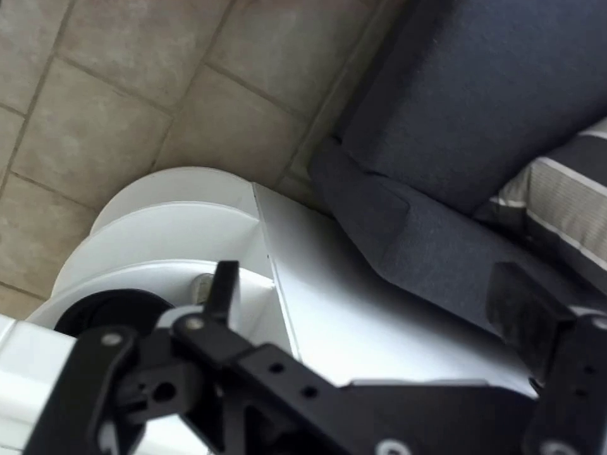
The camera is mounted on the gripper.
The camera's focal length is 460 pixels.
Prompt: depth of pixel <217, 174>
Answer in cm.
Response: The depth is 106.1 cm.

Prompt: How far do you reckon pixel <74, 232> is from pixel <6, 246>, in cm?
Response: About 17.6 cm, straight-line.

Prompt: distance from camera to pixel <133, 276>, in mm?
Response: It's about 589 mm away.

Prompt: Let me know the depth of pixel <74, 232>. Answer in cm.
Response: Roughly 115.6 cm.

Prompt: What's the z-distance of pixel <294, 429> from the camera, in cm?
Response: Estimated at 7.8 cm.

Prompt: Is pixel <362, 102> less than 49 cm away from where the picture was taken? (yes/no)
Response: No.

